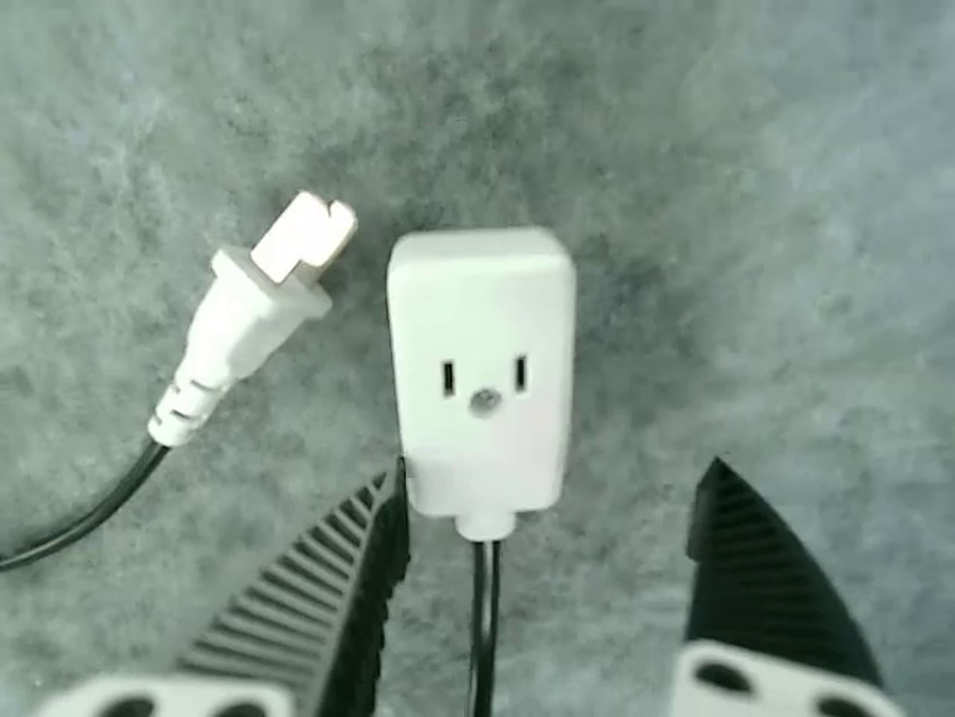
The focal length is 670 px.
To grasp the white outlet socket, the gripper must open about 2.8 centimetres.
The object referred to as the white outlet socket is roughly 5.3 centimetres long.
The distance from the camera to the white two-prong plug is 11.5 centimetres.
